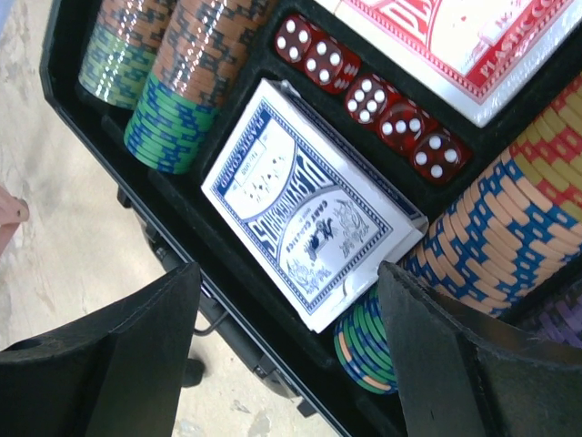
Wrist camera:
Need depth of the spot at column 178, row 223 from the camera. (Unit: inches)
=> 7.9
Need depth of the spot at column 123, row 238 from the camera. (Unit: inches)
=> 11.8
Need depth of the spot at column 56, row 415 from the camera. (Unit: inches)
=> 2.4
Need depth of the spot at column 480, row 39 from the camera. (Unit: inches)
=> 5.1
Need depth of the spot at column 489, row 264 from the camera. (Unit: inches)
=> 5.0
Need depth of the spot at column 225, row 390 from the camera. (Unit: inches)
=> 10.8
